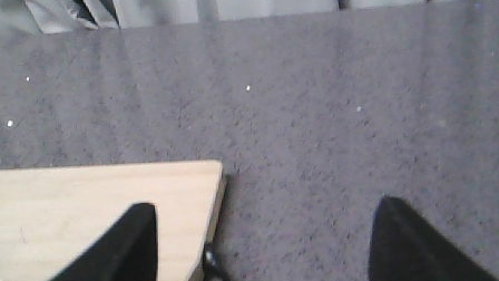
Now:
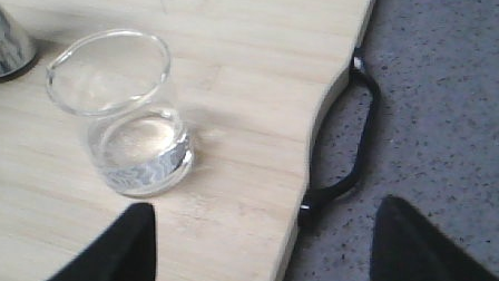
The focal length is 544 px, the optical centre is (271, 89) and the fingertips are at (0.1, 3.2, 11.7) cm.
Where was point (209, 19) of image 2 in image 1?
[68, 242]
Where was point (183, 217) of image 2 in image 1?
out of view
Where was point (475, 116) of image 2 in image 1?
out of view
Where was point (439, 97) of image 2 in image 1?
[284, 273]
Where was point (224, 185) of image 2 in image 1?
out of view
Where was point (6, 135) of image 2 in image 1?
out of view
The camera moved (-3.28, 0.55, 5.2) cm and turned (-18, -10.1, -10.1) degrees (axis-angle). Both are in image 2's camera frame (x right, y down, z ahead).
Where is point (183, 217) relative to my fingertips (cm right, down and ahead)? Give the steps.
Same point in image 1: out of view, so can't triangulate
Estimated depth ~ 23.4 cm
Right of the camera = (x - centre x) * depth / focal length = (183 - 271) * 23.4 / 544 = -3.8 cm
Down from the camera = (y - centre y) * depth / focal length = (217 - 89) * 23.4 / 544 = 5.5 cm
From the fingertips = (right, down, depth) - fingertips = (-3.8, 5.5, 23.4) - (0.1, 3.2, 11.7) = (-3.9, 2.3, 11.7) cm
Between the fingers? no
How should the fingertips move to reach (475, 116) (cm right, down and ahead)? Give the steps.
Same point in image 1: out of view, so can't triangulate
Estimated depth ~ 28.3 cm
Right of the camera = (x - centre x) * depth / focal length = (475 - 271) * 28.3 / 544 = 10.6 cm
Down from the camera = (y - centre y) * depth / focal length = (116 - 89) * 28.3 / 544 = 1.4 cm
From the fingertips = (right, down, depth) - fingertips = (10.6, 1.4, 28.3) - (0.1, 3.2, 11.7) = (10.5, -1.8, 16.6) cm
Between the fingers? no
